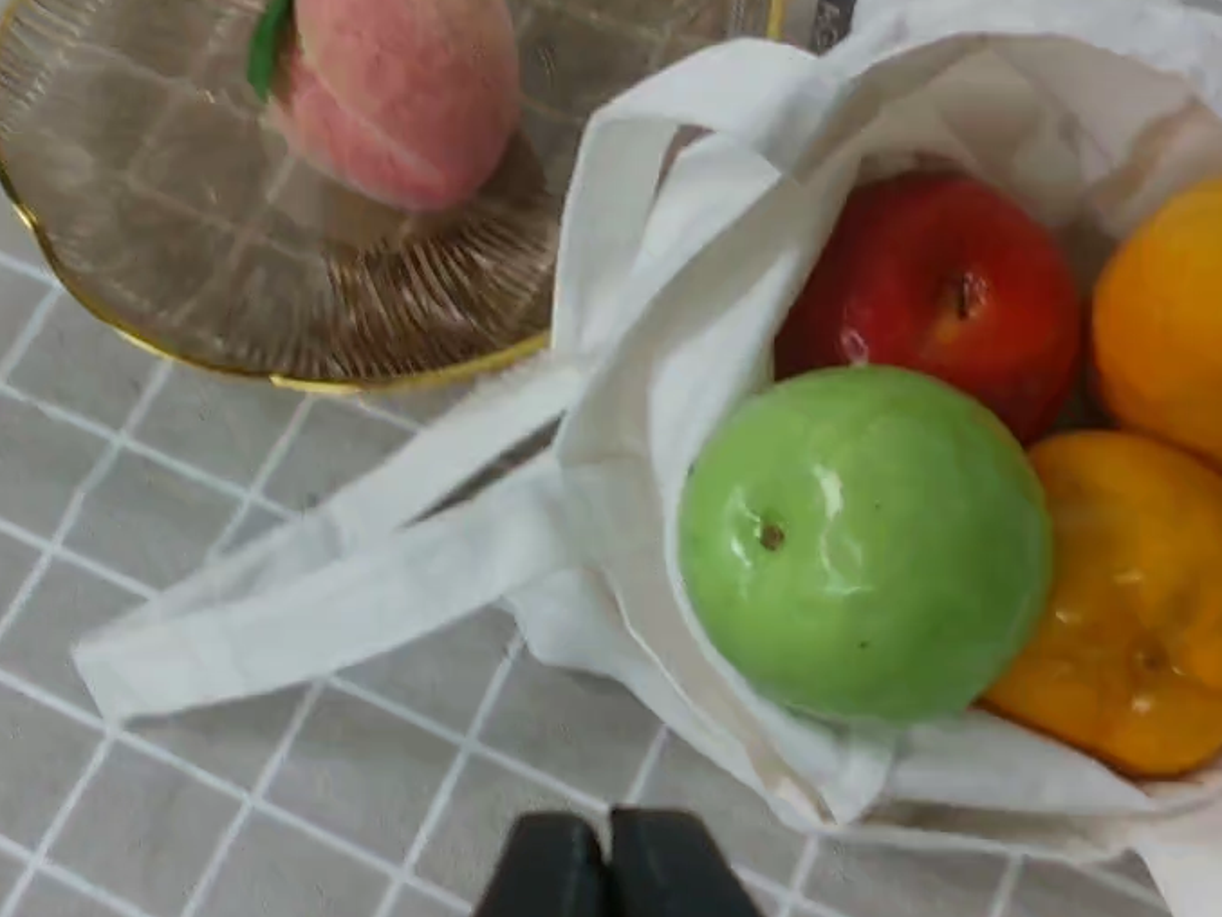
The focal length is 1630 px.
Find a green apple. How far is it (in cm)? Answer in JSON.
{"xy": [863, 526], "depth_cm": 33.4}
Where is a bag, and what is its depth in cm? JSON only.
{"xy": [1096, 96], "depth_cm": 38.0}
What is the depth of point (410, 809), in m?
0.453
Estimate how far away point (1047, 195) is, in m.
0.417
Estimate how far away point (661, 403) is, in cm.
40.9
